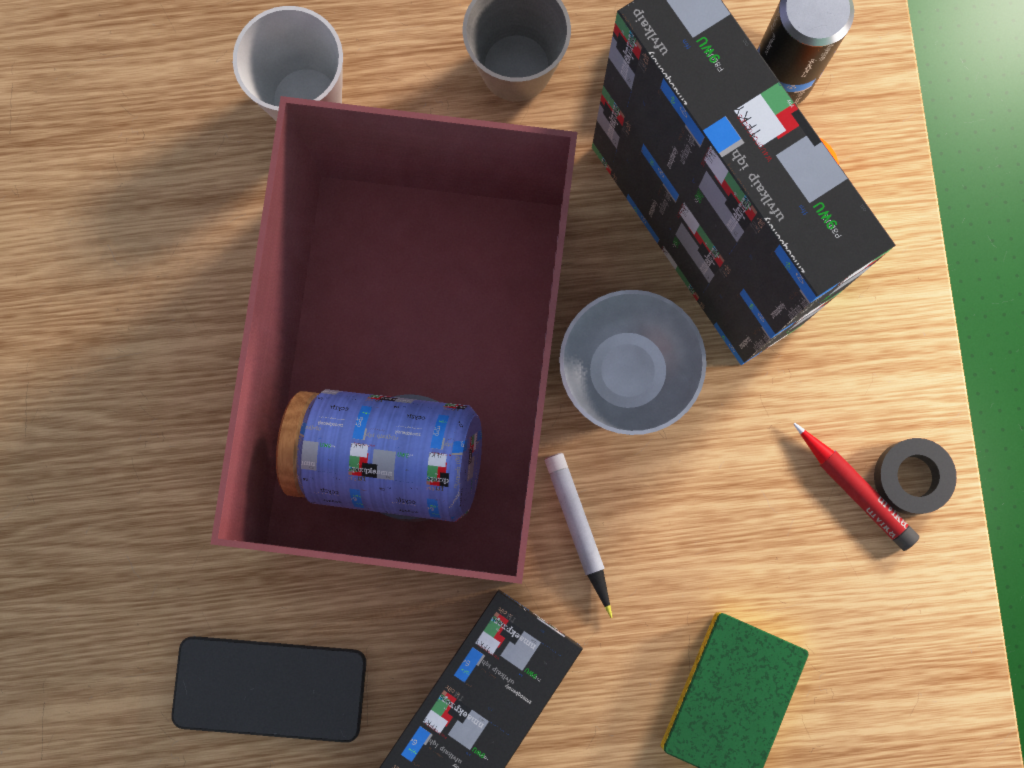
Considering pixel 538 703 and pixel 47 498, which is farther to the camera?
pixel 47 498

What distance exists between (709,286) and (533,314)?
142mm

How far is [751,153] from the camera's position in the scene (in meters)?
0.784

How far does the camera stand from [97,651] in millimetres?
1000

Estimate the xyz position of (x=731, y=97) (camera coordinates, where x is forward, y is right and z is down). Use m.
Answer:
(0.789, 0.131, -0.171)

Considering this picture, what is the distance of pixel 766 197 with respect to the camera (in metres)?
0.780

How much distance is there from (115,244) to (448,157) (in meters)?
0.286

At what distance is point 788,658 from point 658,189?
356 millimetres

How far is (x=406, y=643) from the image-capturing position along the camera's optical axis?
100.1 cm

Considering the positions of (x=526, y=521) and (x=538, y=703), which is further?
(x=538, y=703)

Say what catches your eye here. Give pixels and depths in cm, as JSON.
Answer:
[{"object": "marker", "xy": [578, 525], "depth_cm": 99.8}, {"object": "bowl", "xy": [632, 362], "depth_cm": 102.7}]

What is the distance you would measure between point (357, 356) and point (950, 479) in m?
0.462

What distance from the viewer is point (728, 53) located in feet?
2.601

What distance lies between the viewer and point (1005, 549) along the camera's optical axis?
165.9 centimetres

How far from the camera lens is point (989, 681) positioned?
0.997 m

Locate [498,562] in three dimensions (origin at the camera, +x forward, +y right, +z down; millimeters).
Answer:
(1006, -10, 136)

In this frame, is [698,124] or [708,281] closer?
[698,124]

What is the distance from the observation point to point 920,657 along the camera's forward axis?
0.999 meters
